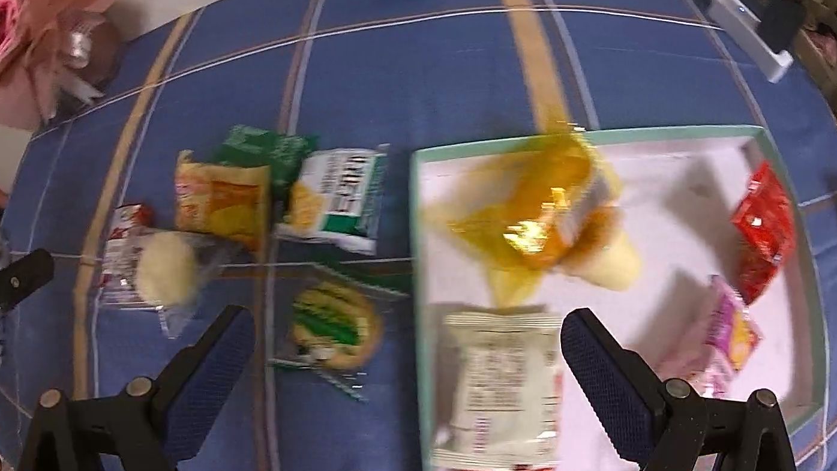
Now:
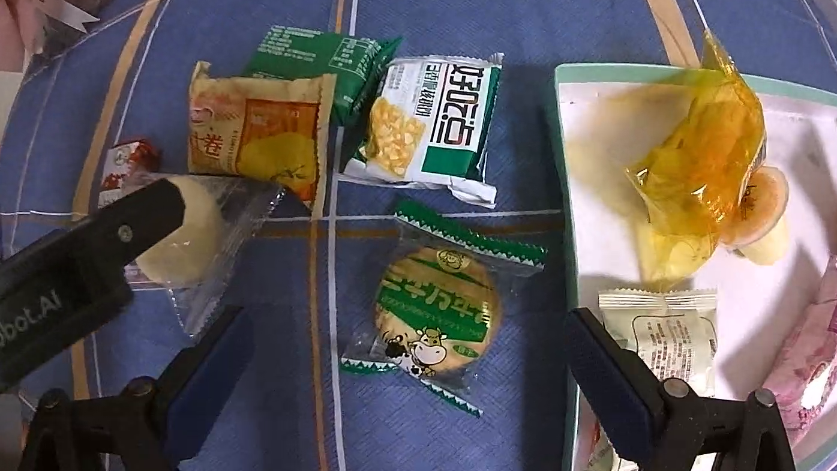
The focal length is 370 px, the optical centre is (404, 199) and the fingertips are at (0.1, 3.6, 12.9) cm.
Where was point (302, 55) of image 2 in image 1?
[252, 148]
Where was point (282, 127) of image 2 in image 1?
[236, 201]
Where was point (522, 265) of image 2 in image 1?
[391, 294]
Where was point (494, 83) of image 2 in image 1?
[378, 167]
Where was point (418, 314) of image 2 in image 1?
[317, 326]
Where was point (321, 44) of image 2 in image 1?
[266, 140]
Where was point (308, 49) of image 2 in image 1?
[257, 144]
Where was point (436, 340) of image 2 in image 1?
[328, 343]
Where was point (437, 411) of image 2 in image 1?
[338, 402]
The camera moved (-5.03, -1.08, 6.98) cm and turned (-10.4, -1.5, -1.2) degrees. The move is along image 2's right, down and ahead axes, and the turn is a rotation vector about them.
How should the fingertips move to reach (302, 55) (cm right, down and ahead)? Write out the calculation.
Match in image 1: (252, 148)
Lens distortion: too large to triangulate
Depth ≈ 17.4 cm
Right of the camera ≈ -5.3 cm
Down from the camera ≈ -7.4 cm
Offset = (right, down, depth) − fingertips = (-5.3, -7.4, 17.4) − (0.1, 3.6, 12.9) = (-5.4, -11.0, 4.5) cm
Between the fingers? no
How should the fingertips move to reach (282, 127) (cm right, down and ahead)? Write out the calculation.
Match in image 1: (236, 201)
Lens distortion: too large to triangulate
Depth ≈ 15.1 cm
Right of the camera ≈ -5.3 cm
Down from the camera ≈ -3.1 cm
Offset = (right, down, depth) − fingertips = (-5.3, -3.1, 15.1) − (0.1, 3.6, 12.9) = (-5.4, -6.7, 2.2) cm
Between the fingers? no
